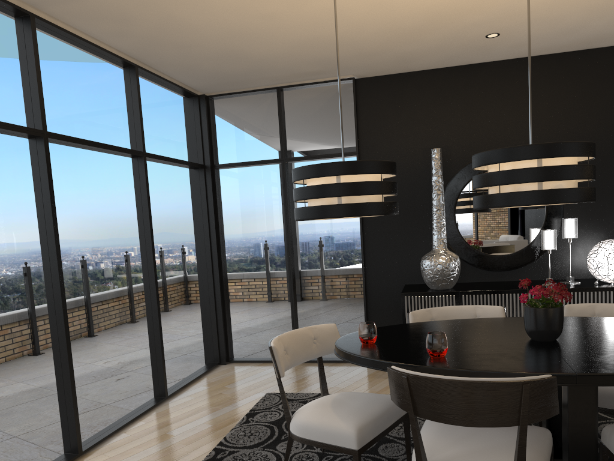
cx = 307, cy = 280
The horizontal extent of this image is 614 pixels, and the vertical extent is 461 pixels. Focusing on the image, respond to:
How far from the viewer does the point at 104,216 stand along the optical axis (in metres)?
3.81

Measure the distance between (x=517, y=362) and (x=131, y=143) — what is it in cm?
331

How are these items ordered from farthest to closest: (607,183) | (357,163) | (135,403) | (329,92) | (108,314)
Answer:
(329,92)
(607,183)
(135,403)
(108,314)
(357,163)

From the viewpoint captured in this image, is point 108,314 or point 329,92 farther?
point 329,92

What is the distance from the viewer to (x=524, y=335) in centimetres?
269

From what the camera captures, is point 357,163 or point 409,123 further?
point 409,123

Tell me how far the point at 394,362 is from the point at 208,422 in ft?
6.62

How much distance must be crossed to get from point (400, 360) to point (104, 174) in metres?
2.64

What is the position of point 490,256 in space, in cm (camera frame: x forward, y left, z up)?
(487, -169, 23)

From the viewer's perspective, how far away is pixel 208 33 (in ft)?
11.9

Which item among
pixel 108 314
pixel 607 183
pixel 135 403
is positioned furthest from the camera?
pixel 607 183

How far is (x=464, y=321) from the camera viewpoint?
3136 mm

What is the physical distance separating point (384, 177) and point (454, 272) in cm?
192

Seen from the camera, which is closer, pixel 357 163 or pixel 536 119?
pixel 357 163

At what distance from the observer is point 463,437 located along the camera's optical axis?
2.28 meters

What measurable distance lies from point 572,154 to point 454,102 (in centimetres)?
279

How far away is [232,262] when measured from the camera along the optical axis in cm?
548

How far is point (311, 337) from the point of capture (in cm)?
305

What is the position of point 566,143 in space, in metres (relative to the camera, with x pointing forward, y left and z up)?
(2.24, -1.10, 0.58)

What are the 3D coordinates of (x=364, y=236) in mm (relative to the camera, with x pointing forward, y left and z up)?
(5147, -557, 432)

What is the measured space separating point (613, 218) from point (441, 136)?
166 cm

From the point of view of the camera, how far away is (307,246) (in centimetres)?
528

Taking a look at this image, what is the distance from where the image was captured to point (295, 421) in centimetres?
273
